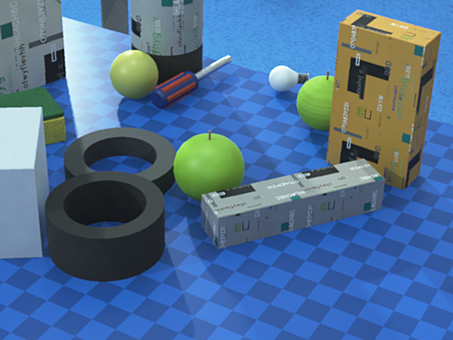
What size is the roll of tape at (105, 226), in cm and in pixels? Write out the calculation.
True size ≈ 10.6 cm
Edges: (47, 226), (164, 226)
Size in the image = 164 − 47 = 117 px
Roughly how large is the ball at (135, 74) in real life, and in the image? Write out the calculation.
True size ≈ 5.5 cm
Edges: (113, 63), (155, 85)
Size in the image = √((155 − 113)² + (85 − 63)²) = 47 px
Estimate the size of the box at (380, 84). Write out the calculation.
True size ≈ 15.2 cm
Edges: (369, 163), (391, 19)
Size in the image = √((391 − 369)² + (163 − 19)²) = 146 px
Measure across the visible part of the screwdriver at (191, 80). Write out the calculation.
True size ≈ 2.3 cm
Edges: (187, 72), (196, 88)
Size in the image = √((196 − 187)² + (88 − 72)²) = 18 px
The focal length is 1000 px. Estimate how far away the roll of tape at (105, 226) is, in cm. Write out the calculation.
Distance from the camera = focal length × true size / size in the image = 1000 × 10.6 / 117 = 90.6 cm
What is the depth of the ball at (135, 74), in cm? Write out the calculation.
Distance from the camera = focal length × true size / size in the image = 1000 × 5.5 / 47 = 117.0 cm
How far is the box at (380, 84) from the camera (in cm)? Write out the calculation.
Distance from the camera = focal length × true size / size in the image = 1000 × 15.2 / 146 = 104.1 cm
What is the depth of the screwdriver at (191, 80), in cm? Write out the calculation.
Distance from the camera = focal length × true size / size in the image = 1000 × 2.3 / 18 = 127.8 cm
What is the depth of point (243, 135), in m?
1.115
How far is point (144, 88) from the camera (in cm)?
115.4
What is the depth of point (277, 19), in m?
3.296
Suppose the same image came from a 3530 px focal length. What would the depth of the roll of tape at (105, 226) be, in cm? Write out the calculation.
Distance from the camera = focal length × true size / size in the image = 3530 × 10.6 / 117 = 319.8 cm
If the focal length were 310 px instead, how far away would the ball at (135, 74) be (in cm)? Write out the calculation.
Distance from the camera = focal length × true size / size in the image = 310 × 5.5 / 47 = 36.3 cm
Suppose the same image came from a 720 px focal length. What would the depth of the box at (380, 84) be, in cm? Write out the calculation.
Distance from the camera = focal length × true size / size in the image = 720 × 15.2 / 146 = 75.0 cm
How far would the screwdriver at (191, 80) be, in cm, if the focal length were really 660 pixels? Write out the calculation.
Distance from the camera = focal length × true size / size in the image = 660 × 2.3 / 18 = 84.3 cm
